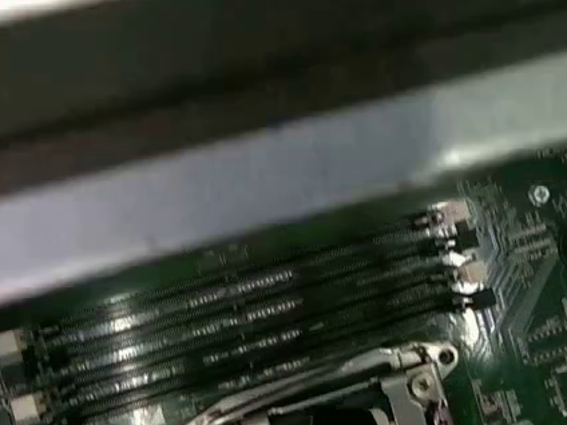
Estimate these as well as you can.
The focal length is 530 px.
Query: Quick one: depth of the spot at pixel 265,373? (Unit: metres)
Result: The spot at pixel 265,373 sits about 0.181 metres away.
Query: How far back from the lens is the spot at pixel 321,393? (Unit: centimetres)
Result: Maybe 18.0 centimetres.
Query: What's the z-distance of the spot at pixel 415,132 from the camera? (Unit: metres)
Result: The spot at pixel 415,132 sits about 0.039 metres away.
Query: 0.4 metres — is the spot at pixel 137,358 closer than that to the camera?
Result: yes
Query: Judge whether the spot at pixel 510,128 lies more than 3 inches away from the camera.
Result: no
